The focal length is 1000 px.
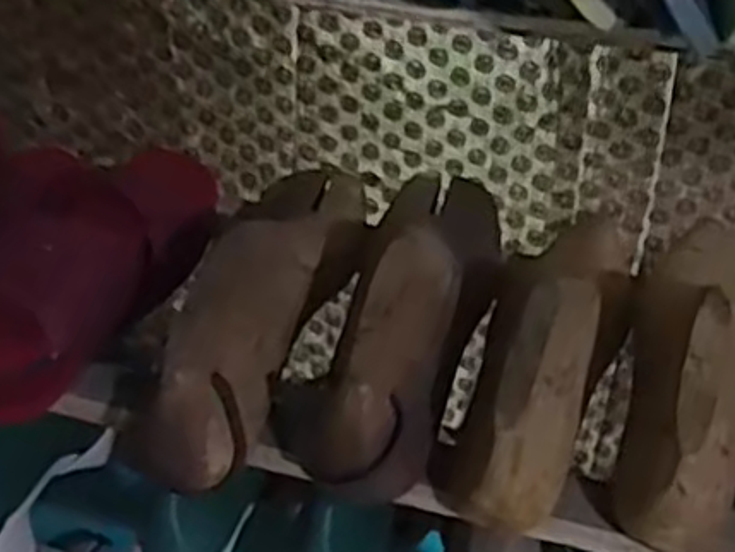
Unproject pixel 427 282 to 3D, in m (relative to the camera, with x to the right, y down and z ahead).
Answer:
(0.031, 0.003, 0.512)

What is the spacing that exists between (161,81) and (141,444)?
0.45 meters

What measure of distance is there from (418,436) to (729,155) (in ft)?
1.20

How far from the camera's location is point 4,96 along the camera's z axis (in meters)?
0.91

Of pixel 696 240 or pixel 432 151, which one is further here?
pixel 432 151

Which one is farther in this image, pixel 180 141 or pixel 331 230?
pixel 180 141

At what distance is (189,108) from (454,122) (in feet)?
0.76

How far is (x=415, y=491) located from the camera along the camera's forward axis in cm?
49.1

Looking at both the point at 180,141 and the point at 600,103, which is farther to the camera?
the point at 180,141

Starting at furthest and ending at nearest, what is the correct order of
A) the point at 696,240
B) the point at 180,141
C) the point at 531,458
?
1. the point at 180,141
2. the point at 696,240
3. the point at 531,458

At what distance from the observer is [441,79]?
2.495 ft

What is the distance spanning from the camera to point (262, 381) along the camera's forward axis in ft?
1.67

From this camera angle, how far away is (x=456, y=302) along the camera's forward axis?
1.788 feet

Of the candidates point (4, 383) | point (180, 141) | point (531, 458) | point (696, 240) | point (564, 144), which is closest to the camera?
point (531, 458)

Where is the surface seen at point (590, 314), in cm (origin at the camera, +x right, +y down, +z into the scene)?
(11.9, 2.1, 52.9)

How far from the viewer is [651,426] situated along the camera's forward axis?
458mm

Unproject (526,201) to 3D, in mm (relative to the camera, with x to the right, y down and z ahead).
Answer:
(126, -59, 785)

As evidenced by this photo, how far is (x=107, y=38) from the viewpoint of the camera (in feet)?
2.73

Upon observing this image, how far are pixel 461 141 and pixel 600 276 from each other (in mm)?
233

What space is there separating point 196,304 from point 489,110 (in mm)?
354

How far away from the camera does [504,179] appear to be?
78.3cm

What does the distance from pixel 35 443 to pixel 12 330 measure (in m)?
0.15

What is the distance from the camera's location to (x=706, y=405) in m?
0.44
